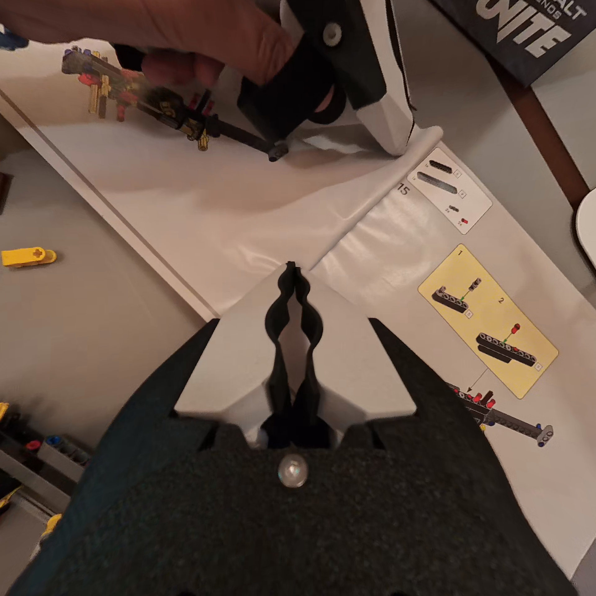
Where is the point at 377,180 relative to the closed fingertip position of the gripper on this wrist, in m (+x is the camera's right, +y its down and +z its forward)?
(0.052, -0.060, 0.008)

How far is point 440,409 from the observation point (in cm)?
6.5

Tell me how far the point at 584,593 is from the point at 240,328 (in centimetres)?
29.4

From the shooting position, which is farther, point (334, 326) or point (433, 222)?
point (433, 222)

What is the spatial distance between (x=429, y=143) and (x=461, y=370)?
0.495ft

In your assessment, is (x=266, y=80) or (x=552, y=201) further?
(x=552, y=201)

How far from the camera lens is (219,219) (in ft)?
0.47

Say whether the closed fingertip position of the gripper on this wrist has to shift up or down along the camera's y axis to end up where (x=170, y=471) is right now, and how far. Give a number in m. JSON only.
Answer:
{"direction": "down", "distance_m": 0.049}

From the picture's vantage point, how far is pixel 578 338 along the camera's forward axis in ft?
0.57

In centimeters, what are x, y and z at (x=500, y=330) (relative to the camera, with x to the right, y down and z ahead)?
(13.6, 2.2, 16.7)

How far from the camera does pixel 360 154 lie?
16.1 cm

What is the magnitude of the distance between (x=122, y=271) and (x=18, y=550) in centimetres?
16.0

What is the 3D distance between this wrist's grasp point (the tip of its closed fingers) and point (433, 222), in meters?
0.10

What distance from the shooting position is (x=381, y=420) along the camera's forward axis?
0.06m

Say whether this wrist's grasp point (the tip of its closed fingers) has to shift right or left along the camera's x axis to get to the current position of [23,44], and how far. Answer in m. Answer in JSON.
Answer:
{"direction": "left", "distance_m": 0.111}

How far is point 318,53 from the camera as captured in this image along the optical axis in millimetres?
96

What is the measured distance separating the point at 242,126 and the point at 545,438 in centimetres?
28.2

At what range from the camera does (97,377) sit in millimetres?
144

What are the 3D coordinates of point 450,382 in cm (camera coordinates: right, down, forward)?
(9.9, 5.5, 16.2)

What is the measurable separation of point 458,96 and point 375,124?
0.10 meters

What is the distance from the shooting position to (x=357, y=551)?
4.0 cm

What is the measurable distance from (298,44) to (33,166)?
16.3 cm

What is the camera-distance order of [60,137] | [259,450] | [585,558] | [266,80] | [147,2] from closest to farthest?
[259,450], [147,2], [266,80], [60,137], [585,558]

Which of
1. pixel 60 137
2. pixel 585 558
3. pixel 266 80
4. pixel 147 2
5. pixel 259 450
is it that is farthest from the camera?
pixel 585 558

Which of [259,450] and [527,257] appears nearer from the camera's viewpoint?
[259,450]

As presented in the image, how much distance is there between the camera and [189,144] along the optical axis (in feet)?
0.49

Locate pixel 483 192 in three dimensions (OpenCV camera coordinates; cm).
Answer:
(12.6, -7.2, 17.0)
